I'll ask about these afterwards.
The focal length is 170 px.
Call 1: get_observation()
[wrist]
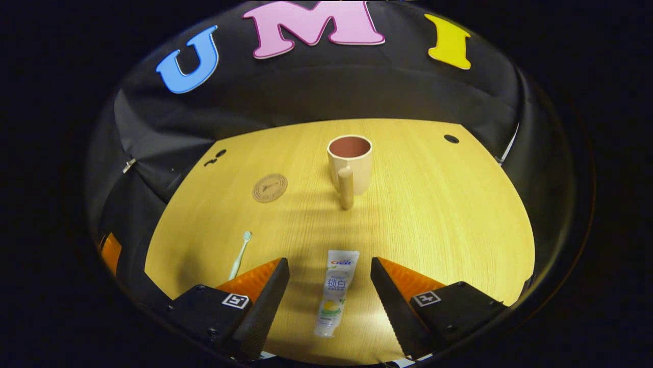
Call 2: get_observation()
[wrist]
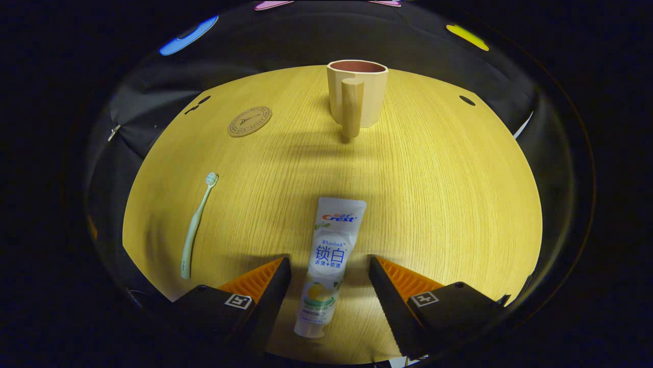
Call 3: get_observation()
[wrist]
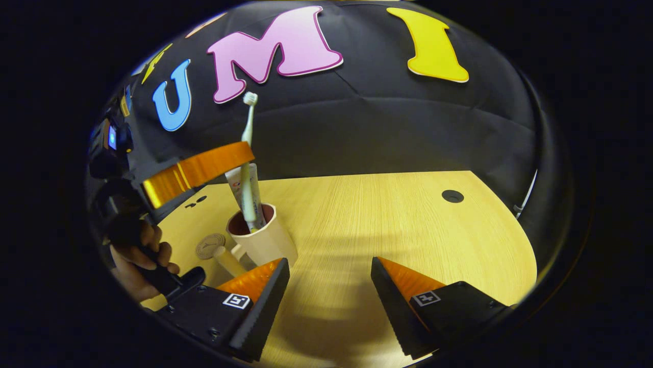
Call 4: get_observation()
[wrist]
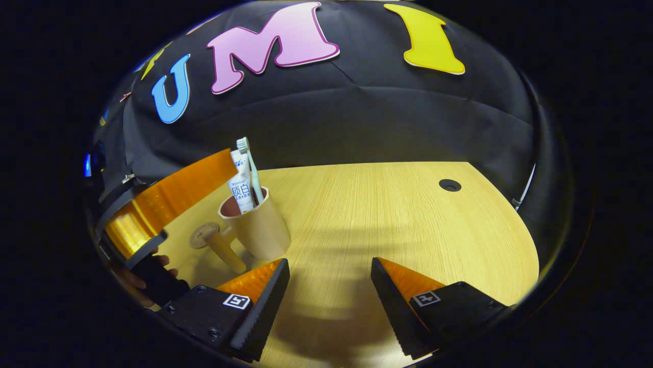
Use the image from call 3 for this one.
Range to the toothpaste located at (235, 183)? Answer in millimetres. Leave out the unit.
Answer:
178
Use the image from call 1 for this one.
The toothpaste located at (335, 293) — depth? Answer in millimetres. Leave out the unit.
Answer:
195
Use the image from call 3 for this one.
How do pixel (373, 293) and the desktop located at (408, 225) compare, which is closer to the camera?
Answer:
pixel (373, 293)
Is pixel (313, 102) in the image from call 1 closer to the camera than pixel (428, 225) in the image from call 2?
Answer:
no
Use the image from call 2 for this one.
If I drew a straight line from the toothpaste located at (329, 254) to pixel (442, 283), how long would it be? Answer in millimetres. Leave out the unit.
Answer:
140
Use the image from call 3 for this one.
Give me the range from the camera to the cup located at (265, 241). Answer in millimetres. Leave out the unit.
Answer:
170
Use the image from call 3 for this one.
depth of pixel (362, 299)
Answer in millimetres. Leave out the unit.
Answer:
152
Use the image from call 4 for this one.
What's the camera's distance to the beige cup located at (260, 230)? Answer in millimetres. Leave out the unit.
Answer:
178
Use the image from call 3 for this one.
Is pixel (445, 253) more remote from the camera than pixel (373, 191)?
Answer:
no
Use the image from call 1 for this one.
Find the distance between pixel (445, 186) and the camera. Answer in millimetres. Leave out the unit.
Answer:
293
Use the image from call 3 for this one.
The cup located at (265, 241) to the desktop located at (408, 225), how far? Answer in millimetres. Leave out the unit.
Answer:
223
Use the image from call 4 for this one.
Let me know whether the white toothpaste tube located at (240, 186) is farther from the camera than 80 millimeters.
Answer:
yes
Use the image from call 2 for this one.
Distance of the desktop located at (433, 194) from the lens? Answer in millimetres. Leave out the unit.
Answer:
170
